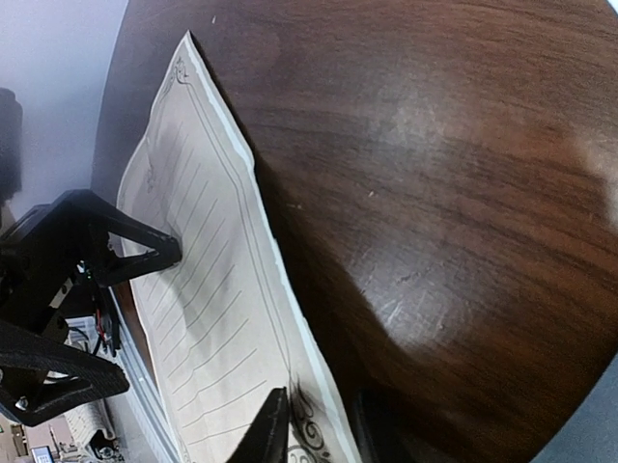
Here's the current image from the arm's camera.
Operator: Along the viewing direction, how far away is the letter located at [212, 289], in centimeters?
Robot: 15.2 cm.
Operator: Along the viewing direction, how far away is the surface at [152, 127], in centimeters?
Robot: 21.4 cm.
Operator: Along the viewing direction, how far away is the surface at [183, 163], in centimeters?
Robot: 17.3 cm.
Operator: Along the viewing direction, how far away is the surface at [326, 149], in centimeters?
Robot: 10.2 cm.
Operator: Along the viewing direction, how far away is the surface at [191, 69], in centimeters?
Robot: 16.5 cm.
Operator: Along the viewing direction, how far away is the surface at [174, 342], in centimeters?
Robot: 19.4 cm.
